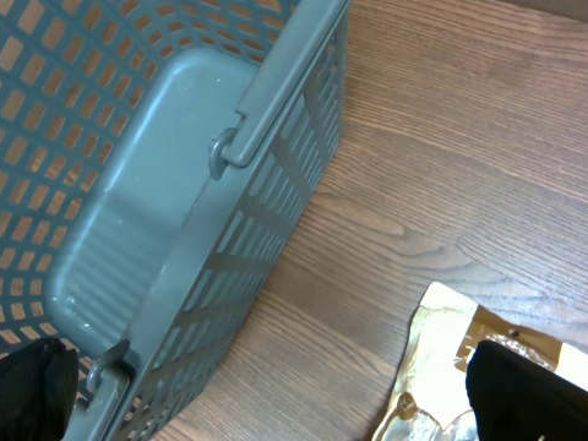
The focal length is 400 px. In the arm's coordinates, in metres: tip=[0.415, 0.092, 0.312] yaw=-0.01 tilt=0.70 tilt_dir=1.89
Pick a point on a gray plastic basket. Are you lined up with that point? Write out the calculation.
Gray plastic basket: at (103, 139)
Going straight down, the gripper lands at: (342, 317)
Offset right in the picture ~ -0.252 m
Offset up in the picture ~ 0.188 m
Picture right, in the arm's axes = (cos(yaw), sin(yaw)) = (cos(-0.01), sin(-0.01)) = (1.000, -0.010)
Picture up, in the arm's axes = (-sin(yaw), cos(yaw)) = (0.010, 1.000)
Move = offset right * picture right + offset up * picture up = -0.252 * (1.000, -0.010) + 0.188 * (0.010, 1.000) = (-0.250, 0.191) m
Target = tip + move = (0.415, 0.092) + (-0.250, 0.191) = (0.165, 0.283) m
Distance to move = sqrt((-0.250)**2 + 0.191**2) = 0.315 m
Lined up (within 0.02 m)? 0.315 >= 0.02, so no
